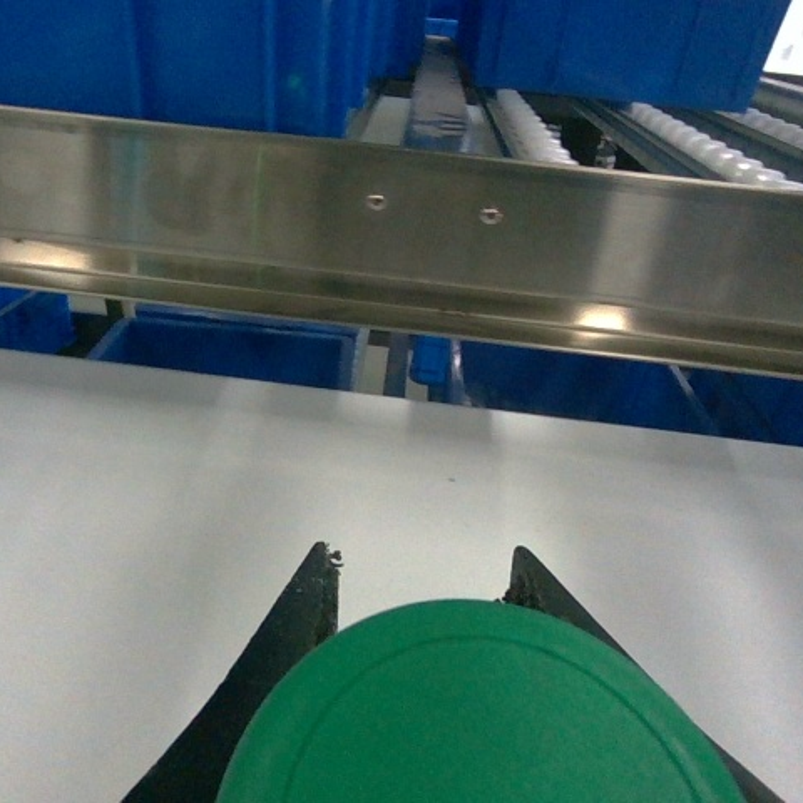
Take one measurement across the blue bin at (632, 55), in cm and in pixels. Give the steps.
True span: about 31.8 cm
Edge pixels: (464, 55), (767, 55)
Span in the image = 767 - 464 = 303 px
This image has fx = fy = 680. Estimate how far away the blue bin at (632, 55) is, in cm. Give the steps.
Depth = focal length * true span / span in the image = 680 * 31.8 / 303 = 71.4 cm
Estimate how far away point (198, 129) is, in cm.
31.3
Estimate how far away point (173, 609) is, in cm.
32.7
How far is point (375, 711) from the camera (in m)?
0.062
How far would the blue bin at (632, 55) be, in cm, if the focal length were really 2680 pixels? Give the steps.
Depth = focal length * true span / span in the image = 2680 * 31.8 / 303 = 281.3 cm
